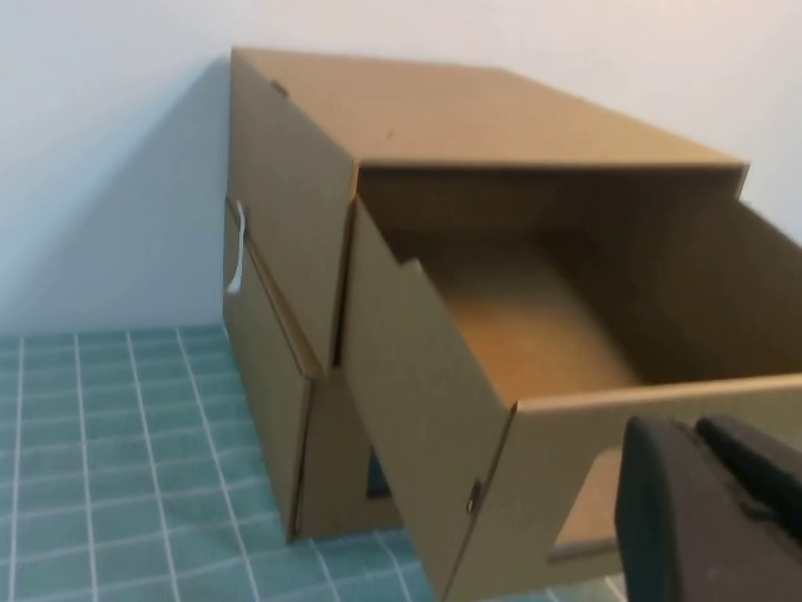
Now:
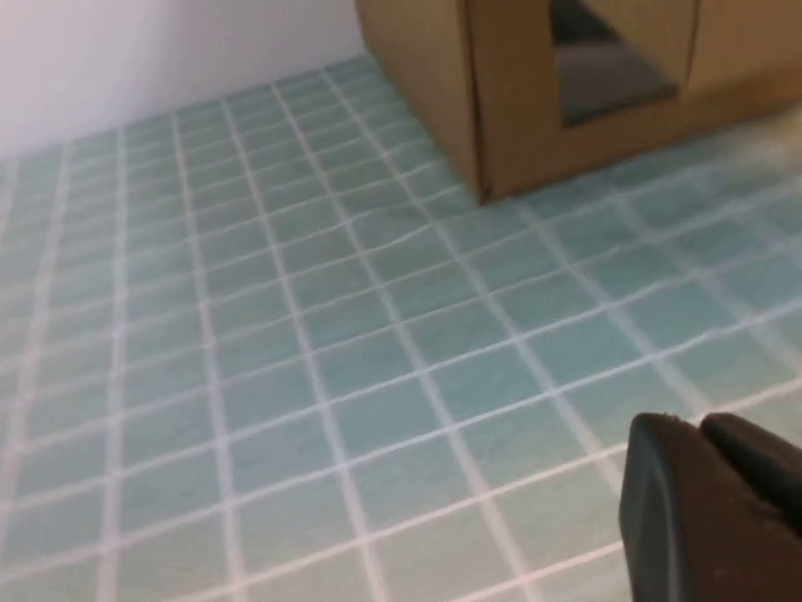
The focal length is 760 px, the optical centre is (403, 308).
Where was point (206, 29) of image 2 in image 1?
[78, 278]
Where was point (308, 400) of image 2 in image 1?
out of view
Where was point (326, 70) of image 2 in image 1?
[181, 333]
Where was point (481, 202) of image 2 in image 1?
[290, 540]
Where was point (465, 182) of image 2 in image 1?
[280, 512]
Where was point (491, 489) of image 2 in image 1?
out of view
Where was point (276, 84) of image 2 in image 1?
[131, 334]
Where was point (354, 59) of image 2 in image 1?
[210, 327]
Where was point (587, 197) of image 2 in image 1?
[376, 558]
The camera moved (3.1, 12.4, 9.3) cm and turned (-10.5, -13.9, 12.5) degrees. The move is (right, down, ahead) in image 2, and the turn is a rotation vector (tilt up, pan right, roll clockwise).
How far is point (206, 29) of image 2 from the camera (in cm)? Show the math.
In image 1: (78, 278)
Lens distortion: small
Without the rotation = (78, 278) rotated by (10.5, 13.9, -12.5) degrees = (261, 192)
Disparity in y = 192 - 29 = 163 px
Pixels from centre = 192 - 308 = -116 px
Depth = (focal length · move down - pixels from centre · move ahead) / disparity = (760 · 12.4 - (-116) · 9.3) / 163 = (9424 - (-1078.8)) / 163 = 10502.8 / 163 = 64.4 cm
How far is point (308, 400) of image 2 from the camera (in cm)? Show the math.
In image 1: out of view, so can't triangulate
Depth ≈ 34.6 cm
